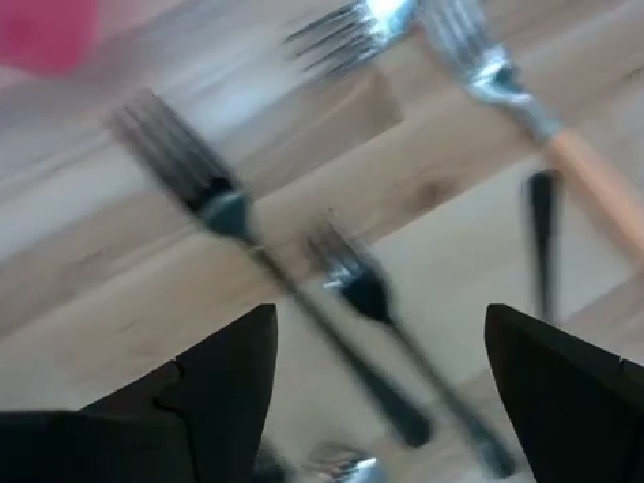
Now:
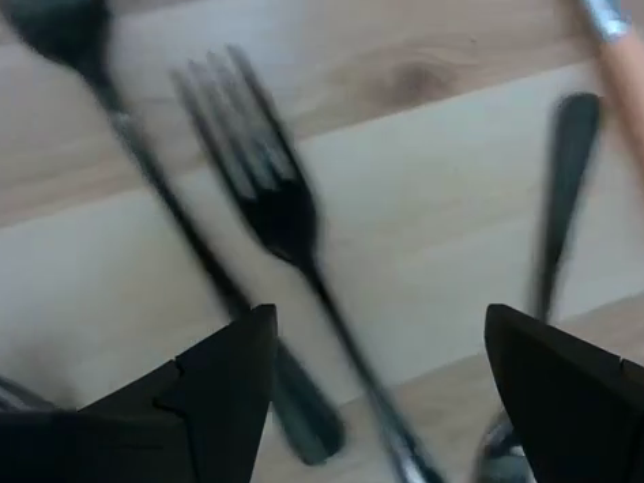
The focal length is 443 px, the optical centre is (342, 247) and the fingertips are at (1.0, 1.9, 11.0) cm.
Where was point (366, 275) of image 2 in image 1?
[427, 317]
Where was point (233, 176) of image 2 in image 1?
[335, 276]
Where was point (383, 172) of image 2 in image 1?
[423, 251]
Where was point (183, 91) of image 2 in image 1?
[303, 234]
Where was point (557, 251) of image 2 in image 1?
[546, 272]
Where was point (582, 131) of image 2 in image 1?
[542, 195]
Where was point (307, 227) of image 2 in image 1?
[384, 297]
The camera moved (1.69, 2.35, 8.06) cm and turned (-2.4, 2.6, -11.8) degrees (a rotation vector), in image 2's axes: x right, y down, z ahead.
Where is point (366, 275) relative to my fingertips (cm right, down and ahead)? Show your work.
Match in image 1: (427, 317)
Lens distortion: small
With the camera's turn undone = (427, 317) rotated by (2.4, -2.6, 11.8) degrees = (392, 311)
Shift in y = 311 − 275 = 36 px
Pixels from centre = 311 − 247 = 64 px
Depth = (focal length × move down − pixels from centre × move ahead) ÷ shift = (443 × 2.35 − 64 × 8.06) ÷ 36 = (1041.05 − 515.84) ÷ 36 = 525.21 ÷ 36 = 14.6 cm
Right of the camera = (x − centre x) × depth ÷ focal length = (366 − 342) × 14.6 ÷ 443 = 0.8 cm
Down from the camera = (y − centre y) × depth ÷ focal length = (275 − 247) × 14.6 ÷ 443 = 0.9 cm
Offset = (right, down, depth) − fingertips = (0.8, 0.9, 14.6) − (1.0, 1.9, 11.0) = (-0.2, -1.0, 3.6) cm
Between the fingers? no
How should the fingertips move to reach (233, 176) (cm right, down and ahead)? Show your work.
Match in image 1: (335, 276)
Lens distortion: small
With the camera's turn undone = (335, 276) rotated by (2.4, -2.6, 11.8) degrees = (311, 253)
Shift in x = 311 − 233 = 78 px
Pixels from centre = 311 − 342 = -31 px
Depth = (focal length × move right − pixels from centre × move ahead) ÷ shift = (443 × 1.69 − (-31) × 8.06) ÷ 78 = (748.67 − (-249.86)) ÷ 78 = 998.53 ÷ 78 = 12.8 cm
Right of the camera = (x − centre x) × depth ÷ focal length = (233 − 342) × 12.8 ÷ 443 = -3.1 cm
Down from the camera = (y − centre y) × depth ÷ focal length = (176 − 247) × 12.8 ÷ 443 = -2.1 cm
Offset = (right, down, depth) − fingertips = (-3.1, -2.1, 12.8) − (1.0, 1.9, 11.0) = (-4.1, -4.0, 1.8) cm
Between the fingers? no
